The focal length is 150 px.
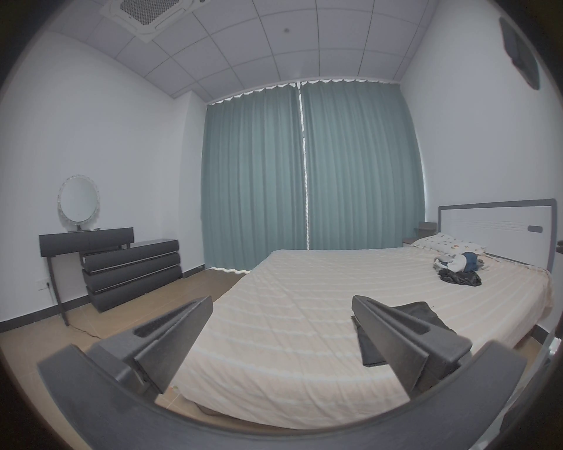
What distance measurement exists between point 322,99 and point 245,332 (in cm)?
269.7

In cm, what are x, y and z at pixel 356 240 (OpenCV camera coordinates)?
(98.1, 19.4, 184.4)

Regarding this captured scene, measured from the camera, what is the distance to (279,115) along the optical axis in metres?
1.935

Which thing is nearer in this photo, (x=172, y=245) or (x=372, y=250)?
(x=372, y=250)

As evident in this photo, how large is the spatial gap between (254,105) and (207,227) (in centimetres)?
206.5

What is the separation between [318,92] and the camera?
5.917 feet

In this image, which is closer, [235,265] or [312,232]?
[312,232]

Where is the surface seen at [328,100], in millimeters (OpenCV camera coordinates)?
(698, -1824, 1789)

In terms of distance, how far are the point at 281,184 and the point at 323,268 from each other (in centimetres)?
132.4

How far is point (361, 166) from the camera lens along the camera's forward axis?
1.770m

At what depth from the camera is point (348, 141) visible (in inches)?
70.07

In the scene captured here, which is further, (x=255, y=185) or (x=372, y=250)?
(x=255, y=185)

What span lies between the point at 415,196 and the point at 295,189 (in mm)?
1689

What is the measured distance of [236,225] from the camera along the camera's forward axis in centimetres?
214.4

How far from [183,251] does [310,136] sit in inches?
93.24

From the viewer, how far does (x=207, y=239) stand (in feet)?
7.377

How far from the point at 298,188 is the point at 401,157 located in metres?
1.527

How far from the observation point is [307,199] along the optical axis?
194.2 cm

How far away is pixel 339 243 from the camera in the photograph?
1.890 m

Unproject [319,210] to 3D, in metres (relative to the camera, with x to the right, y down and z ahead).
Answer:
(0.491, -0.192, 1.922)

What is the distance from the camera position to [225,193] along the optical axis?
2156mm
